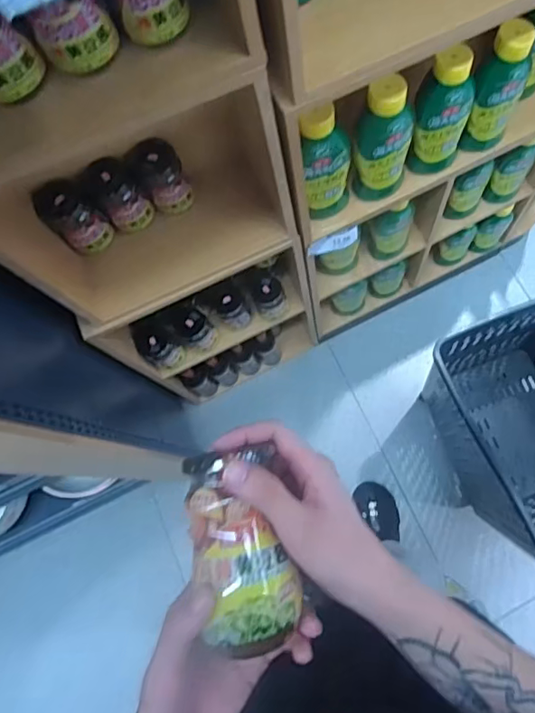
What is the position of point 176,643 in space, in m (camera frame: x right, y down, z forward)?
(-0.052, 0.172, 0.348)

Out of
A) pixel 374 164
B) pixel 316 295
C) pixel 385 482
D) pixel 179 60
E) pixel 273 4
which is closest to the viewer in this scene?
pixel 273 4

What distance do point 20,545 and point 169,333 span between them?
0.758m

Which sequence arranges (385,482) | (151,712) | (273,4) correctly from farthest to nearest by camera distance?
(385,482) > (273,4) > (151,712)

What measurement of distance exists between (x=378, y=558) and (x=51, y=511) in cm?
123.6

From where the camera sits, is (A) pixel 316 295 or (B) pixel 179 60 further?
(A) pixel 316 295

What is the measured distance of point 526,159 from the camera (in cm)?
105.4

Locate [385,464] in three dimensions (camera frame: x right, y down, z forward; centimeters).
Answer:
(32.8, 29.0, 144.7)

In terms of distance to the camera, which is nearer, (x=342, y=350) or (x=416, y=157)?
(x=416, y=157)

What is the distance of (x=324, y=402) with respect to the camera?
5.112 ft

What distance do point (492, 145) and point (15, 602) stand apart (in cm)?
165.3

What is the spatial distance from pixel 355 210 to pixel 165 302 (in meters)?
0.370

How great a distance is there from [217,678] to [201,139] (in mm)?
782

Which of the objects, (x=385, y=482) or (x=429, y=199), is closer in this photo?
(x=429, y=199)

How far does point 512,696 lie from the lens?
0.330 meters

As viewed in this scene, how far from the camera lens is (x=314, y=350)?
5.179 ft

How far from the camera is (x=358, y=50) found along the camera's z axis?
0.597 meters

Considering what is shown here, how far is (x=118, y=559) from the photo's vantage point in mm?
1551

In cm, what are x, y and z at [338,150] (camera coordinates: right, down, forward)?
(10.7, -31.1, 75.8)

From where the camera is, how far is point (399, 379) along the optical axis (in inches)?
59.46

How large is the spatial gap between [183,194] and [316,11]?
1.154ft

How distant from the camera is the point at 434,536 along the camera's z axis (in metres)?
1.427

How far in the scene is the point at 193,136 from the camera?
0.887 m
